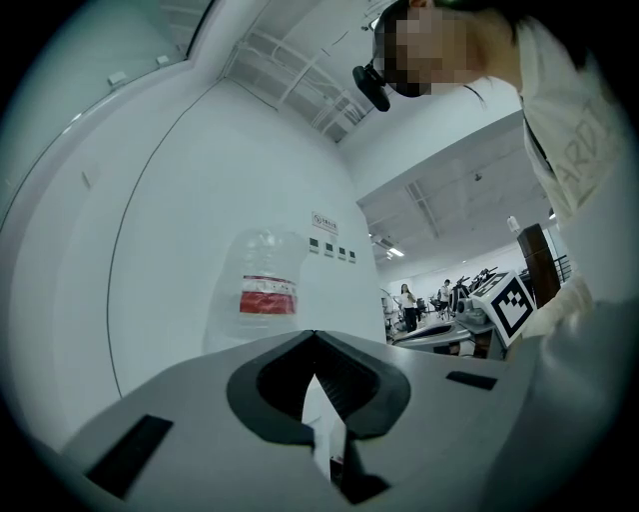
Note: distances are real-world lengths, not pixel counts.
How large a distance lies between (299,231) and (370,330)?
0.947 meters

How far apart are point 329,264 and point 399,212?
3.549m

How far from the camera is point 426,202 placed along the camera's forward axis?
3.280 m

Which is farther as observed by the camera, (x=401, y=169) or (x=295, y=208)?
(x=401, y=169)

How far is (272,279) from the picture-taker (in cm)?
41.6

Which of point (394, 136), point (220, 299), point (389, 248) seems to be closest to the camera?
point (220, 299)

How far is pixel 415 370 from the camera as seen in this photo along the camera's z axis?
0.050 metres

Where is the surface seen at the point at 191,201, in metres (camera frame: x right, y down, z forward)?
(-0.546, -0.233, 0.512)

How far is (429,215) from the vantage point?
12.086 ft

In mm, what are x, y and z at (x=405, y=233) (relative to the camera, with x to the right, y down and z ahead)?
(2873, -730, 4524)

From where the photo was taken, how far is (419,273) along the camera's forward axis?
466.5 cm

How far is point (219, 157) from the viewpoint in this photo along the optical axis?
2.132 feet

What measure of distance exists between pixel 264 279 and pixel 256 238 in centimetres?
13.4

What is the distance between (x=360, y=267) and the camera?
1268 mm

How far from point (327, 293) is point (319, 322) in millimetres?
188

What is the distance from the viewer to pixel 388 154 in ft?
4.516

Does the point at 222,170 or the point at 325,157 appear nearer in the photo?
the point at 222,170

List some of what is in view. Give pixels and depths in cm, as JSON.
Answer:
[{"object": "bottle", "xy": [268, 291], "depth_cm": 39.6}]
